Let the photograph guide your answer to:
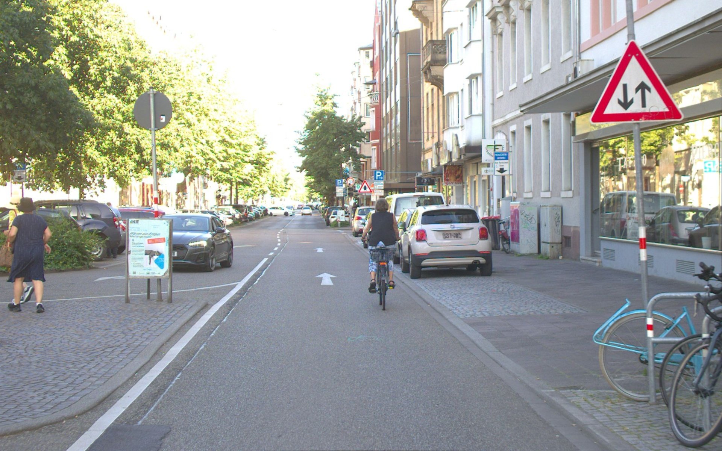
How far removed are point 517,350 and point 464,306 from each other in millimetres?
5954

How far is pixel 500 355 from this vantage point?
14.1 meters

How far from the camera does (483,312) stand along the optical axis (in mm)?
18929

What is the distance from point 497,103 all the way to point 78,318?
31.6 m

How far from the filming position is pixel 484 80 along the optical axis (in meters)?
49.8

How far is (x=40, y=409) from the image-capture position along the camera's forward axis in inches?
378

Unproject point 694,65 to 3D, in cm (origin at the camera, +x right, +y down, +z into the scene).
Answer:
(519, -240, 1994)

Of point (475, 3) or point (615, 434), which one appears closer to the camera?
point (615, 434)

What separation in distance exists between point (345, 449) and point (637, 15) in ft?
66.0

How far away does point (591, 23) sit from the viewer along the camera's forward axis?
31069 millimetres

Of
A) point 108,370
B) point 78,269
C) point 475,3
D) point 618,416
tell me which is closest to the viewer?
point 618,416

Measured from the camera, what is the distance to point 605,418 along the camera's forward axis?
964cm

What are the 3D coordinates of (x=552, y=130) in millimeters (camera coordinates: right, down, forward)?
(5487, -2543, 36422)

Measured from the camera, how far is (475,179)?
55366 millimetres

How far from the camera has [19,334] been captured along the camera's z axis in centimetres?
1488

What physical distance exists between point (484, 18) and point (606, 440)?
42075mm

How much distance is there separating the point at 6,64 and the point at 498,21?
20.8 meters

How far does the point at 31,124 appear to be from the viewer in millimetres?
32741

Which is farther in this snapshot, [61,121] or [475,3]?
[475,3]

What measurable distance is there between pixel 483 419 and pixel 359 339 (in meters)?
5.76

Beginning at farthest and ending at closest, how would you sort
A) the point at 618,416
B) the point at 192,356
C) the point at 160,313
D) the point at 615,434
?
the point at 160,313, the point at 192,356, the point at 618,416, the point at 615,434

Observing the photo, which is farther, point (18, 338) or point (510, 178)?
point (510, 178)

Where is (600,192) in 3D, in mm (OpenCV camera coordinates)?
(5769, -683, 30729)
